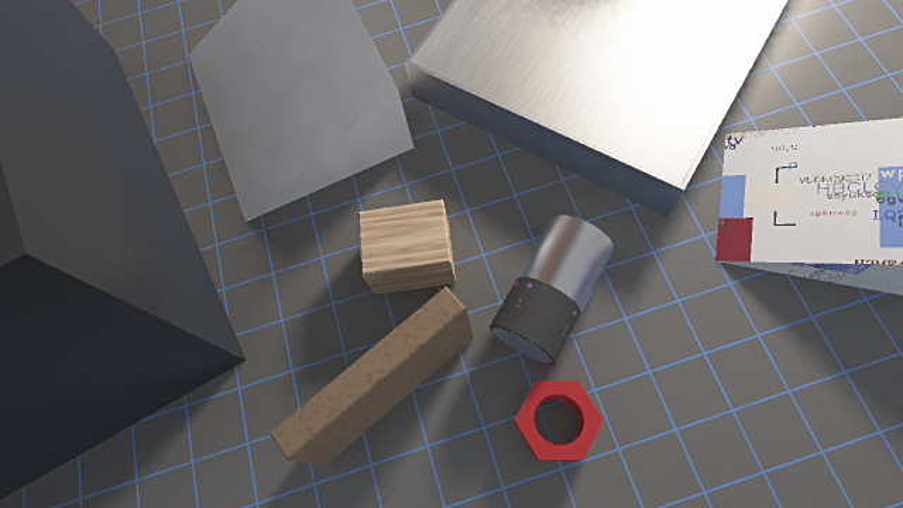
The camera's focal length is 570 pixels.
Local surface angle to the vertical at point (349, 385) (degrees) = 90
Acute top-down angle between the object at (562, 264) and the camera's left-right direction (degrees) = 59
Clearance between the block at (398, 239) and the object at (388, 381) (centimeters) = 1.9
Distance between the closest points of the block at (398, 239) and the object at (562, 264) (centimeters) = 2.8
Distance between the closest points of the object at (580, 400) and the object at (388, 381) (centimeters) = 3.6
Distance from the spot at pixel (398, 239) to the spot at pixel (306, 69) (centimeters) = 11.2
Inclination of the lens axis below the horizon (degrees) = 67
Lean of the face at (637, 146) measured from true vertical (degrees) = 90
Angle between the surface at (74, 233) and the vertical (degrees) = 0
